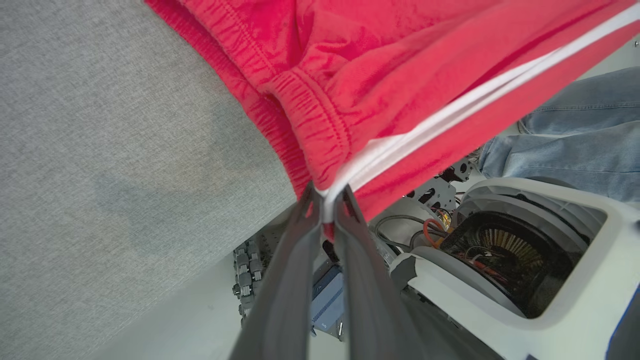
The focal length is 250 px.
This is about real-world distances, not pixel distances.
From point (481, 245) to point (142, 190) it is thirty-six centimetres.
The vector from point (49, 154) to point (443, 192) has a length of sixty-six centimetres.
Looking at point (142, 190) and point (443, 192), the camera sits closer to point (142, 190).
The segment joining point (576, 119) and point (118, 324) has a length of one hundred eight centimetres.
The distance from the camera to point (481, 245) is thirty centimetres.
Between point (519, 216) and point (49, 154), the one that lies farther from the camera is point (519, 216).
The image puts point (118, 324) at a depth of nineteen centimetres.
